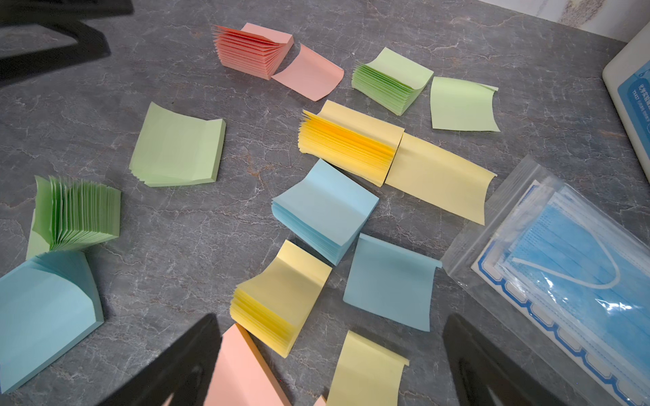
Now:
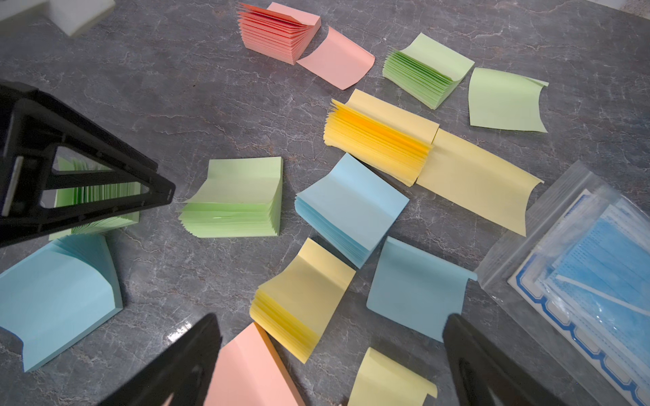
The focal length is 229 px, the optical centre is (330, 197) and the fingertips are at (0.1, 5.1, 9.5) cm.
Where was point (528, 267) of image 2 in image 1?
[488, 252]
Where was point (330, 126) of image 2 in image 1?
[304, 135]
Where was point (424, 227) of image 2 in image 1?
[394, 223]
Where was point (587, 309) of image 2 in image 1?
[540, 286]
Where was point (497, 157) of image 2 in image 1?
[457, 156]
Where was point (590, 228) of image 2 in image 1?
[540, 214]
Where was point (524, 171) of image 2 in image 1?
[481, 167]
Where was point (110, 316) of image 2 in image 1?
[90, 330]
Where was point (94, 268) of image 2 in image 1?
[74, 283]
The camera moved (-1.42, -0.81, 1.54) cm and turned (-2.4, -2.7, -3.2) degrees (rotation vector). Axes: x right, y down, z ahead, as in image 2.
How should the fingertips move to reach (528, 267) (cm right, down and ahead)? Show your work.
Match in image 1: (488, 252)
Lens distortion: small
Corrected for the turn = (488, 252) rotated by (2.4, 2.7, 3.2) degrees = (500, 253)
Disparity in x = 500 - 528 = -28 px
Pixels from centre = 500 - 330 = 170 px
Depth = (focal length * move right - pixels from centre * move ahead) / disparity = (229 * (-1.42) - 170 * 1.54) / (-28) = (-325.18 - 261.8) / (-28) = -586.98 / (-28) = 21.0 cm
Right of the camera: about 18.1 cm
Down from the camera: about 6.0 cm
Offset = (right, down, depth) - fingertips = (18.1, 6.0, 21.0) - (0.1, 5.1, 9.5) = (18.0, 0.9, 11.5) cm
If I closed now, would that point be between the fingertips? no
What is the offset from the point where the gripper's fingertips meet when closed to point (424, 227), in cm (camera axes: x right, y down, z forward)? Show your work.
Match in image 1: (394, 223)
Lens distortion: small
Corrected for the turn = (394, 223) rotated by (2.4, 2.7, 3.2) degrees = (404, 217)
Disparity in x = 404 - 424 = -20 px
Pixels from centre = 404 - 330 = 74 px
Depth = (focal length * move right - pixels from centre * move ahead) / disparity = (229 * (-1.42) - 74 * 1.54) / (-20) = (-325.18 - 113.96) / (-20) = -439.14 / (-20) = 22.0 cm
Right of the camera: about 8.9 cm
Down from the camera: about 2.7 cm
Offset = (right, down, depth) - fingertips = (8.9, 2.7, 22.0) - (0.1, 5.1, 9.5) = (8.8, -2.4, 12.5) cm
If I closed now, would that point be between the fingertips? no
